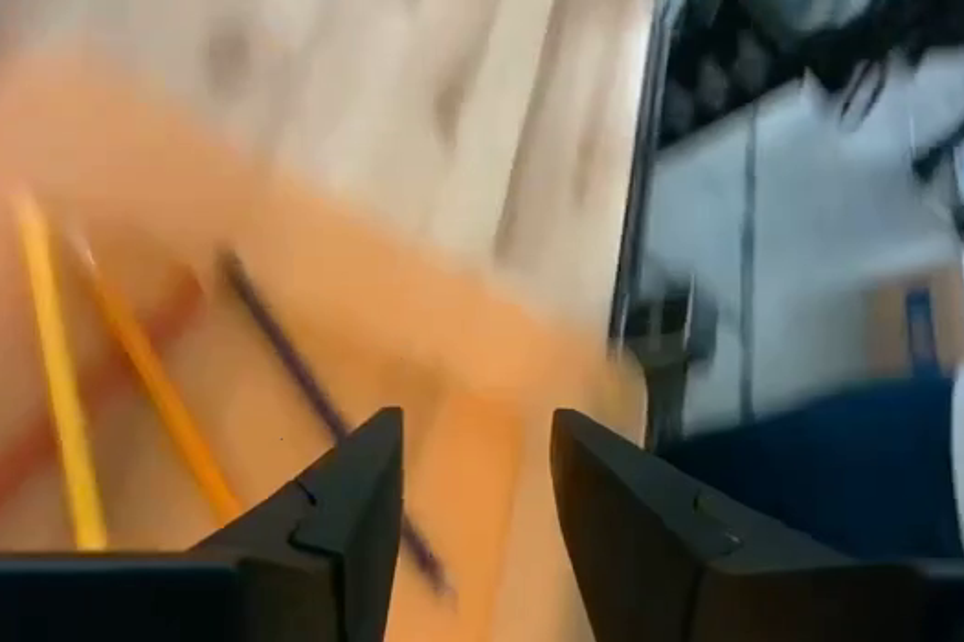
Prompt: Give the along-axis distance from the fingertip plane to the yellow pencil @ <61, 395>.
Response: 2.9 inches

Prompt: is the yellow pencil @ <61, 395> left of the jaws
Response: yes

